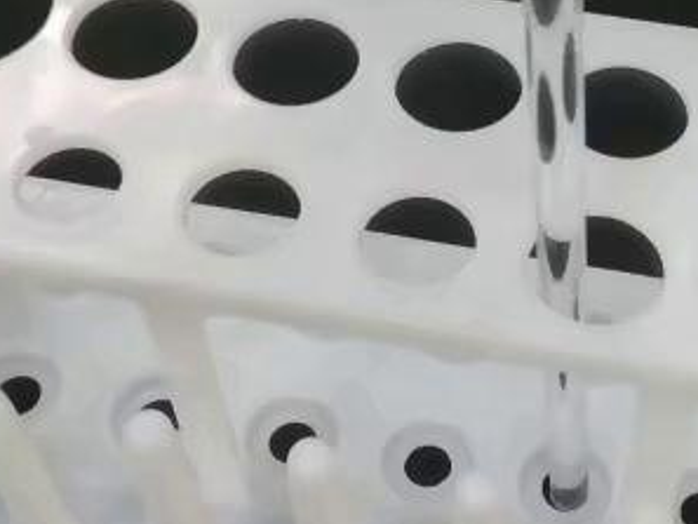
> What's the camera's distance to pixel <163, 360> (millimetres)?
245 millimetres.
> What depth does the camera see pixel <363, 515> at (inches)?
11.4 inches.
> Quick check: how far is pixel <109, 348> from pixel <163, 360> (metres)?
0.074 metres.
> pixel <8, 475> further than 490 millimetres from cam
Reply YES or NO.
NO.
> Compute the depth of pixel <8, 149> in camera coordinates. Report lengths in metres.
0.240 metres.
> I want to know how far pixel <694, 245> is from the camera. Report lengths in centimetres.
22.0 centimetres.
